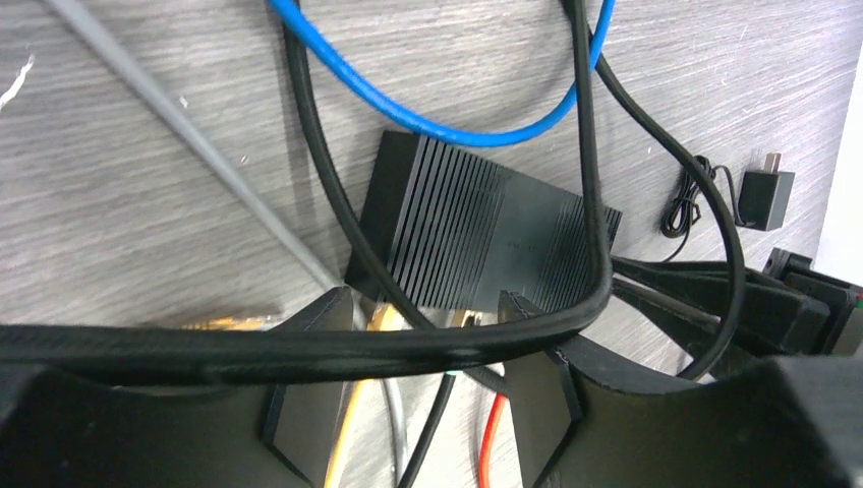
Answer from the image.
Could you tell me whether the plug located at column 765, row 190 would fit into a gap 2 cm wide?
No
